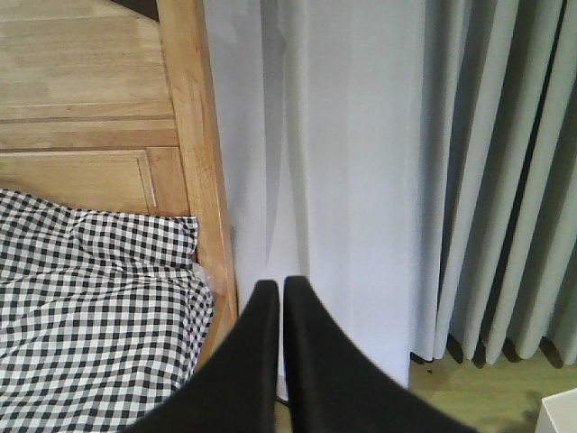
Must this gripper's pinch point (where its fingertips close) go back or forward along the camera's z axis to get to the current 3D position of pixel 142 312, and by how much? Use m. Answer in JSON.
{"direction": "forward", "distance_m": 0.585}

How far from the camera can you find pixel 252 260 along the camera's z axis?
100.9 cm

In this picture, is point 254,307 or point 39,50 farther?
point 39,50

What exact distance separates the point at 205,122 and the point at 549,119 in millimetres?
711

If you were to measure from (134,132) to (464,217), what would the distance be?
2.500 ft

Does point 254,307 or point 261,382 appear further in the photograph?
point 254,307

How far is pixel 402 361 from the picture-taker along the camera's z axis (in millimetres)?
1073

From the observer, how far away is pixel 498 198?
3.455ft

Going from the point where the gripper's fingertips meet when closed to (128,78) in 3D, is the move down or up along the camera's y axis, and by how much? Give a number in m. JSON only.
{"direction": "up", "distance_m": 0.236}

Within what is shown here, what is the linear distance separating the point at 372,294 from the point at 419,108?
426 millimetres

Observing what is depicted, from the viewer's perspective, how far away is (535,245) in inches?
44.93

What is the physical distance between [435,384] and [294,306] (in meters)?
1.31

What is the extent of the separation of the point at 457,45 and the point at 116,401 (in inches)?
33.84

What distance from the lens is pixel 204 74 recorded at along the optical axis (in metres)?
0.76

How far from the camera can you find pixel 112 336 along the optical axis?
0.68 metres

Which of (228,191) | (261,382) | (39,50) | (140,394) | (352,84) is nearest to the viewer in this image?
(261,382)

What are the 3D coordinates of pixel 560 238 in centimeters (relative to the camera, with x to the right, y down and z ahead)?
(67.1, 9.8, 108.2)

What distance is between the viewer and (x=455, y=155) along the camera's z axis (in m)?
1.02

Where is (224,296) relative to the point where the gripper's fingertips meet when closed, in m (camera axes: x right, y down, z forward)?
(-0.114, 0.177, 0.816)

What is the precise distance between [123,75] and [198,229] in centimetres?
30.6

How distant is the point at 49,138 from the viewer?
2.705ft

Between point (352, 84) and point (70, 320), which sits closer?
point (70, 320)

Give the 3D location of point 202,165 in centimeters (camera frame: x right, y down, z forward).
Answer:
(-13.9, -5.8, 80.7)

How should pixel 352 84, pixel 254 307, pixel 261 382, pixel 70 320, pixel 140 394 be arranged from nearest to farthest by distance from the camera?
pixel 261 382, pixel 254 307, pixel 140 394, pixel 70 320, pixel 352 84

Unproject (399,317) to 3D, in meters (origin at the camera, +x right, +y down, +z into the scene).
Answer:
(0.276, 0.277, 1.034)

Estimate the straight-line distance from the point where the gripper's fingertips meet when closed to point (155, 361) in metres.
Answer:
0.60

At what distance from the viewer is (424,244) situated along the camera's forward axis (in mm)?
1097
